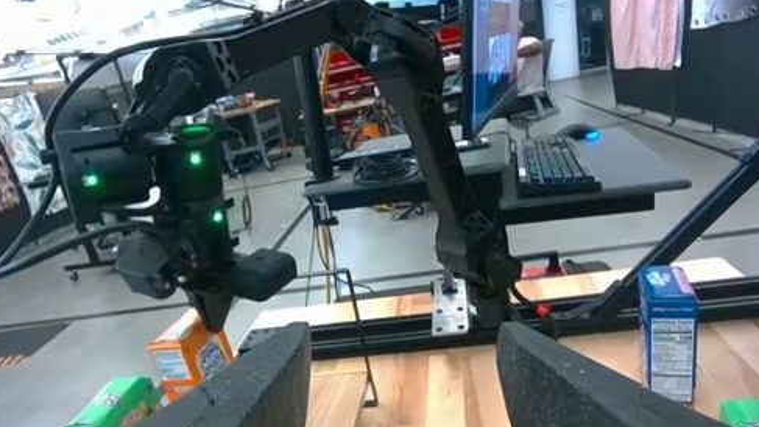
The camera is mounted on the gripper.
Would the orange box at pixel [190, 352] be too far for the gripper if its fingertips can move just 1000 millimetres? No.
quick check: gripper to the left of the green box at pixel [125, 404]? No.
